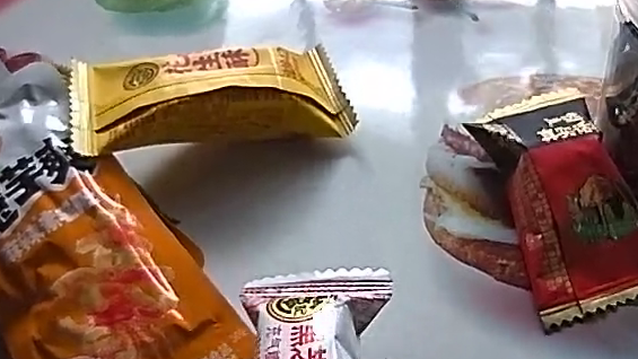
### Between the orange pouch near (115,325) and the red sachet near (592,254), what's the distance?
Around 11.6 centimetres

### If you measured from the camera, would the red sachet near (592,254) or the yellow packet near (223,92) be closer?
The red sachet

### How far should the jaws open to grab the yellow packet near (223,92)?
Around 2.6 centimetres

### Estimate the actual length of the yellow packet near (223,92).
Around 7.9 centimetres

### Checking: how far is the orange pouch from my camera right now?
Around 16.1 centimetres

